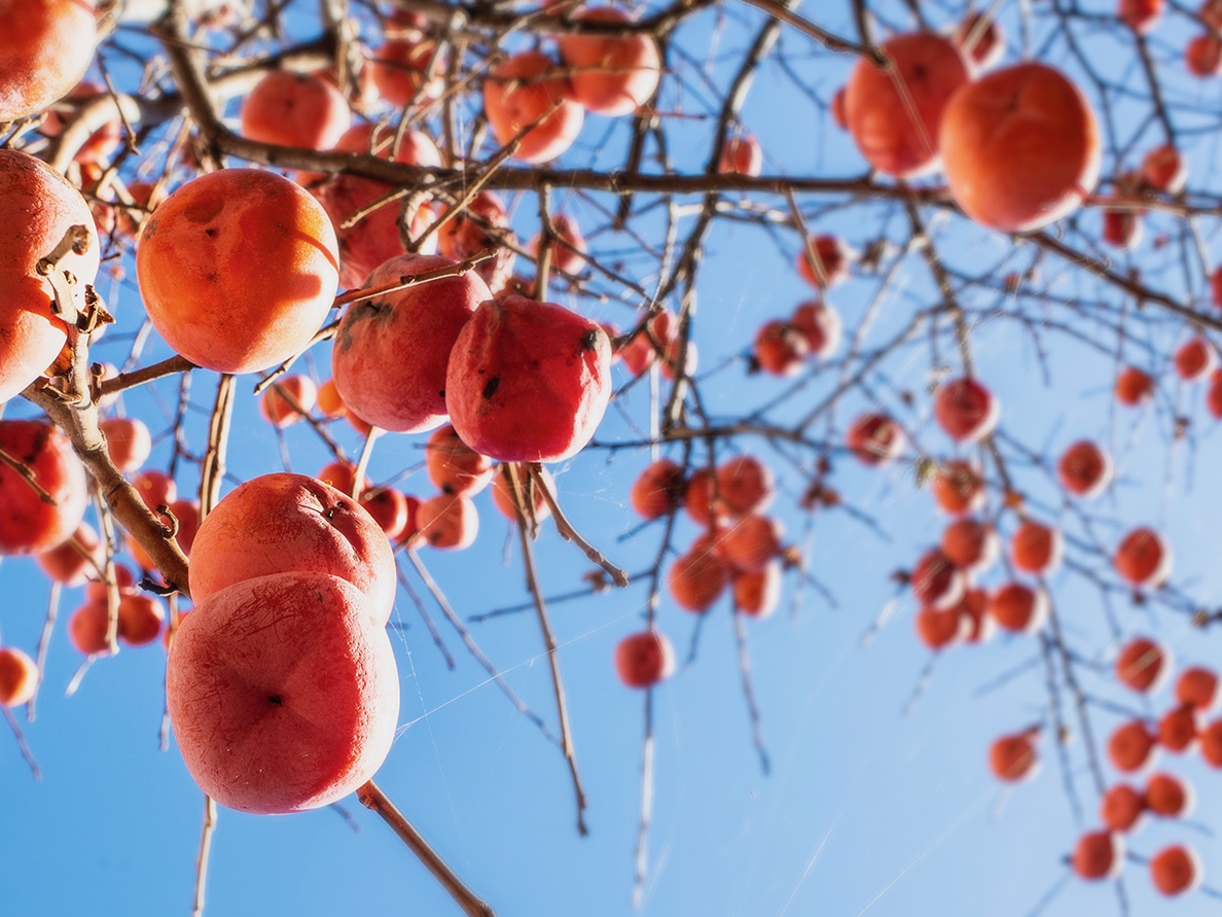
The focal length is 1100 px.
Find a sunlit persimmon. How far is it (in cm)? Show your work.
Pixel: (239, 270)
Edges: (181, 354), (294, 184)
Apparent size = sqrt((294 - 181)^2 + (354 - 184)^2) = 204 px
Physical size ≈ 6.5 cm
Distance from the camera = focal length * physical size / apparent size = 1100 * 6.5 / 204 = 35.0 cm
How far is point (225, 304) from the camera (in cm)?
34.3
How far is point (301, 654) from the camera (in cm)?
30.5
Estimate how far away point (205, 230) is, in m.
0.35
